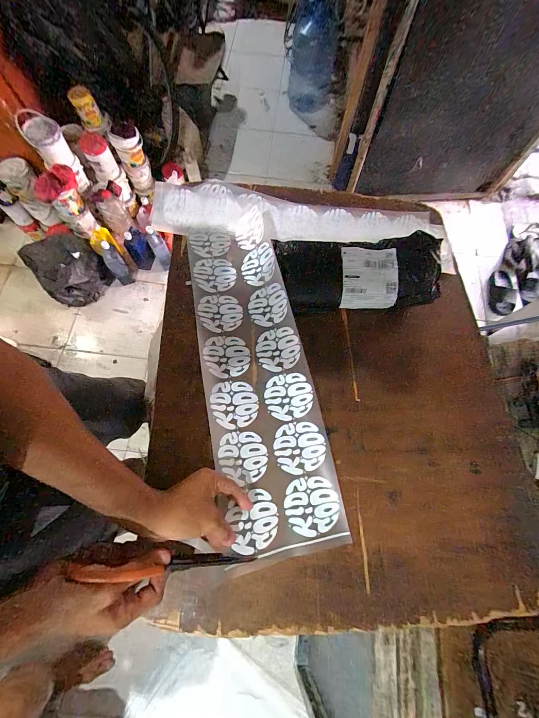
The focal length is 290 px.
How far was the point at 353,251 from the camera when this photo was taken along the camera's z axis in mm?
517

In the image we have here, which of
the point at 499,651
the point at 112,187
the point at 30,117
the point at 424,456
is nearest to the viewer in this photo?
the point at 424,456

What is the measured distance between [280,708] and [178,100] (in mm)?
2790

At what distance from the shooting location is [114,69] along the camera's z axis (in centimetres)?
143.7

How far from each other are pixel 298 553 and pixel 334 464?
0.424 feet

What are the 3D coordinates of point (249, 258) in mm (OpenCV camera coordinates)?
(-38, -195, 558)

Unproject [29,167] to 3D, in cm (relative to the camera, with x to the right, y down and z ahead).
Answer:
(-103.4, -82.8, 124.1)

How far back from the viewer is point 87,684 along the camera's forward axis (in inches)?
36.96

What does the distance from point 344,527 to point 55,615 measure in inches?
13.09

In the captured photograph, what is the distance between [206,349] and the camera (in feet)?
1.56

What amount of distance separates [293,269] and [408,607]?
521 mm

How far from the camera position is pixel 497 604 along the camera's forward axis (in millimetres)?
391

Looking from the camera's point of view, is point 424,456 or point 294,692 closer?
point 424,456

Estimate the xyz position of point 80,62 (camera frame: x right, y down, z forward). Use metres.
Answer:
(-0.840, -1.321, 1.280)

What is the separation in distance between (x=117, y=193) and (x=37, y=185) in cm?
31.5

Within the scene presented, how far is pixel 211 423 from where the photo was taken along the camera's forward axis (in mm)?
426

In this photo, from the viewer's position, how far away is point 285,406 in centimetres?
46.6

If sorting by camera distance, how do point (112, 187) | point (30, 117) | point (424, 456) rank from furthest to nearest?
1. point (112, 187)
2. point (30, 117)
3. point (424, 456)

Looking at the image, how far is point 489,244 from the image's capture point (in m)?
1.59

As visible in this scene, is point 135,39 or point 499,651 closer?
point 499,651

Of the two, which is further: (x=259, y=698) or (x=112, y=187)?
(x=112, y=187)

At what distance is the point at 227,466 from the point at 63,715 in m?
1.25

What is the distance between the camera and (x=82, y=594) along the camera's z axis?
0.26 metres
